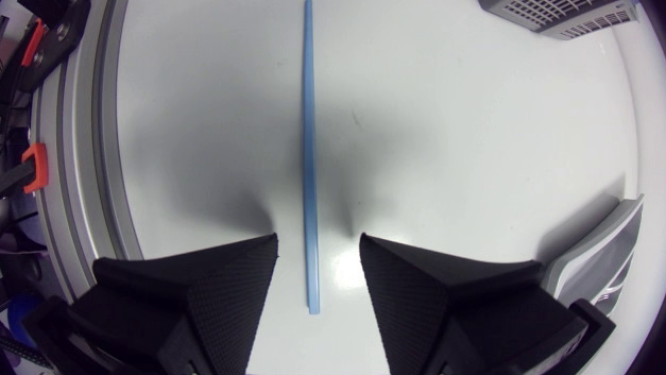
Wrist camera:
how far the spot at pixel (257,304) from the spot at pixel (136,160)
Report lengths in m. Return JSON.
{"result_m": 0.109}

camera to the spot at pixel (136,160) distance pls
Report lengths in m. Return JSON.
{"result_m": 0.109}

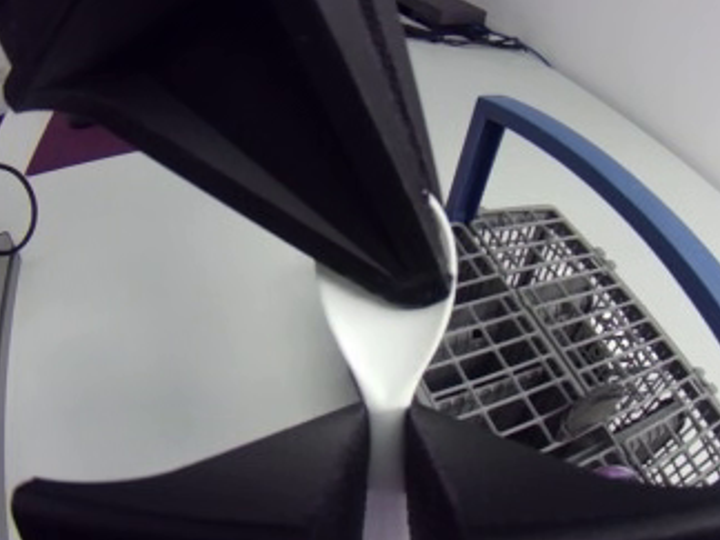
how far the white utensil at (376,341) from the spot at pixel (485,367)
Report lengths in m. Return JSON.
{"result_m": 0.149}

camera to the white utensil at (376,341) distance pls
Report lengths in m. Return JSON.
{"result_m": 0.099}

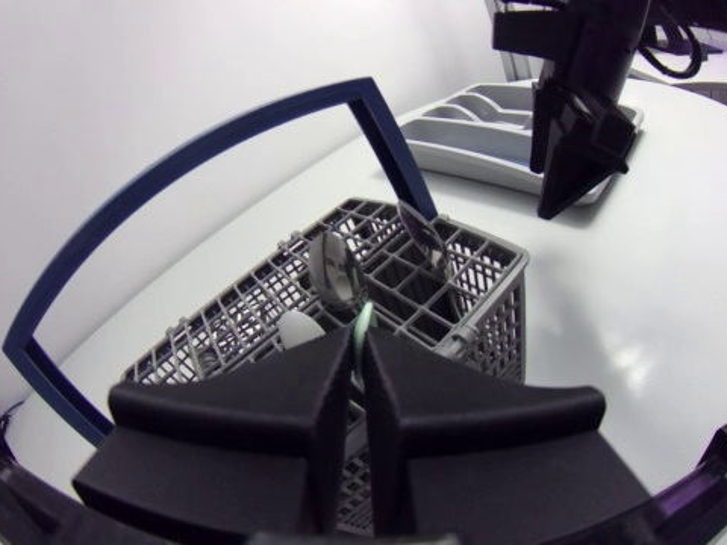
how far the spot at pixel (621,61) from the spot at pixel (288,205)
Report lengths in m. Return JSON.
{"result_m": 0.550}

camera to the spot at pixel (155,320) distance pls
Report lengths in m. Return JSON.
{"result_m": 0.475}

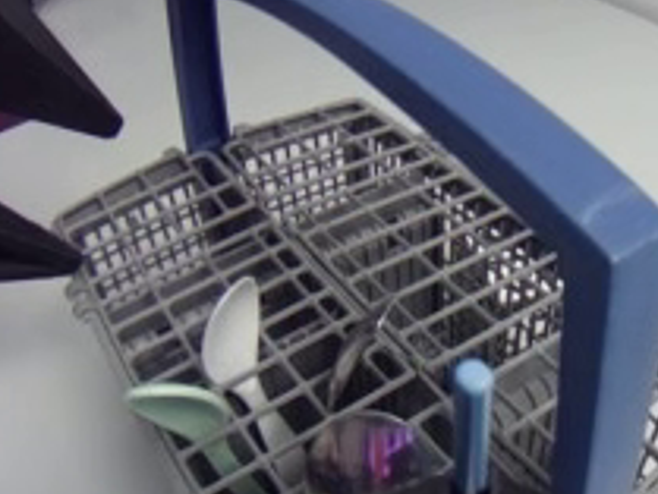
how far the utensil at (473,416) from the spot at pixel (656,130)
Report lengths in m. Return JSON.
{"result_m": 0.493}

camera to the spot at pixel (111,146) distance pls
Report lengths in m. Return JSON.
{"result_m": 0.565}

